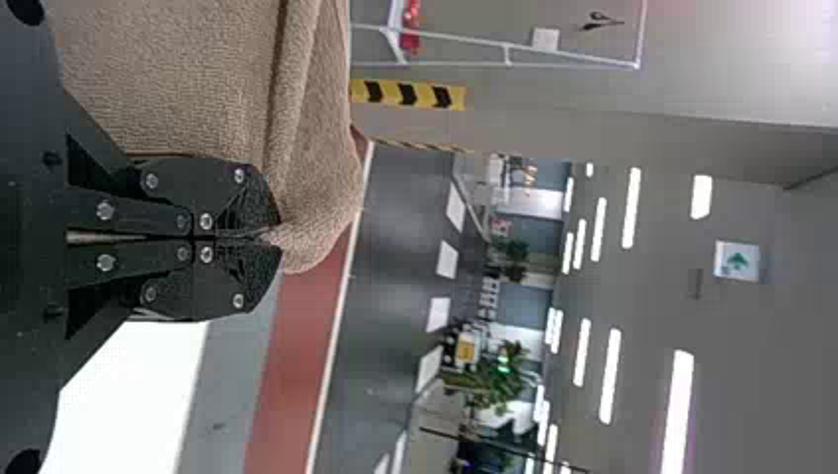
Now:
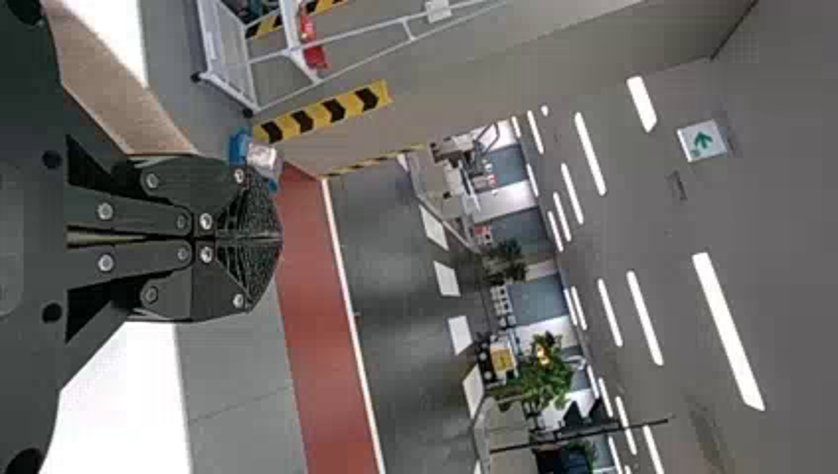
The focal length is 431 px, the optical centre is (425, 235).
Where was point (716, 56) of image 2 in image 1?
[789, 190]
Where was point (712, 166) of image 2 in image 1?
[736, 287]
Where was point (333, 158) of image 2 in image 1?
[387, 132]
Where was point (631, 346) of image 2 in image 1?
[586, 393]
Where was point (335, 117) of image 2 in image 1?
[405, 101]
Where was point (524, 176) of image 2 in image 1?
[562, 188]
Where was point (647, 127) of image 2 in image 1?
[694, 215]
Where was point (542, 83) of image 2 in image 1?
[612, 148]
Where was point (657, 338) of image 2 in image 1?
[612, 401]
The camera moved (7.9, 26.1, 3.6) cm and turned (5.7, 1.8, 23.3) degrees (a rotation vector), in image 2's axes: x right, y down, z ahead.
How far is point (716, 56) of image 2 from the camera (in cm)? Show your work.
Match in image 1: (789, 190)
Lens distortion: small
With the camera's turn undone = (789, 190) rotated by (-5.7, -1.8, -23.3) degrees = (723, 101)
Disparity in y = 101 − 56 = 45 px
Pixels from centre = 101 − 235 = -134 px
Depth = (focal length × move down − pixels from centre × move ahead) ÷ disparity = (431 × 26.1 − (-134) × 3.6) ÷ 45 = (11249.1 − (-482.4)) ÷ 45 = 11731.5 ÷ 45 = 260.7 cm
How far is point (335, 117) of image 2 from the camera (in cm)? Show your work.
Match in image 1: (405, 101)
Lens distortion: small
With the camera's turn undone = (405, 101) rotated by (-5.7, -1.8, -23.3) degrees = (350, 166)
Disparity in y = 166 − 117 = 49 px
Pixels from centre = 166 − 235 = -69 px
Depth = (focal length × move down − pixels from centre × move ahead) ÷ disparity = (431 × 26.1 − (-69) × 3.6) ÷ 49 = (11249.1 − (-248.4)) ÷ 49 = 11497.5 ÷ 49 = 234.6 cm
